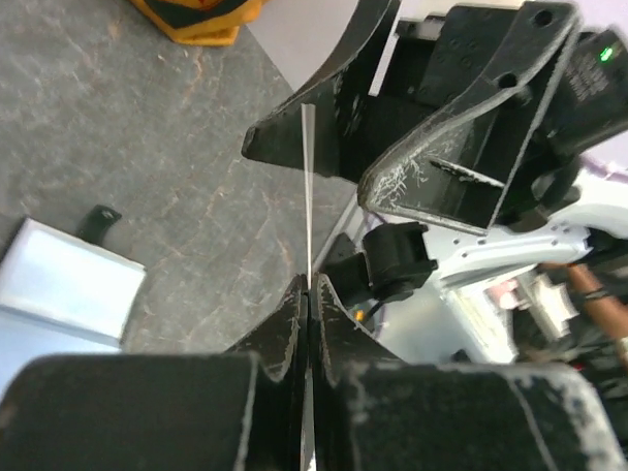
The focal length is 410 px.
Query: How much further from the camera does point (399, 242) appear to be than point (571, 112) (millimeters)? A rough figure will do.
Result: 244 mm.
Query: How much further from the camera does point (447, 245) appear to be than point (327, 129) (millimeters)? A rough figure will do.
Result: 262 mm.
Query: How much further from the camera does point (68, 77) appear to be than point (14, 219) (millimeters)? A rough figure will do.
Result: 77 mm.
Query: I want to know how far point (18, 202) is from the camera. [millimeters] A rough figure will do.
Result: 315 mm.
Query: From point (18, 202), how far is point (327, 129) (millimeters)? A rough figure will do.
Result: 264 mm.
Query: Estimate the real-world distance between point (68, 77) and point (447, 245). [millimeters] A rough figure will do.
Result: 434 mm.
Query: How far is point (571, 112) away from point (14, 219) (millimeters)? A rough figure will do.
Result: 392 mm.
